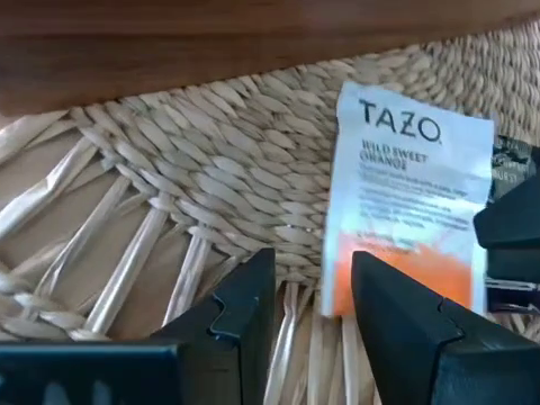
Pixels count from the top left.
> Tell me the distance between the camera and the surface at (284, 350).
Around 10.7cm.
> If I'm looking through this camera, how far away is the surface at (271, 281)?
About 8.9cm from the camera.
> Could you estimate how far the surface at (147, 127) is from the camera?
Maybe 10.1cm.
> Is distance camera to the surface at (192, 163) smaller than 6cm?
no
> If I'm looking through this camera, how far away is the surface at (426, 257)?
12.9cm or so.
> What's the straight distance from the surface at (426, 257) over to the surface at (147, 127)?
That's roughly 10.2cm.
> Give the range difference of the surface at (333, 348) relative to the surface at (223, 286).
Depth difference is 3.5cm.
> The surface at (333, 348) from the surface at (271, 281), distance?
Close to 4.1cm.
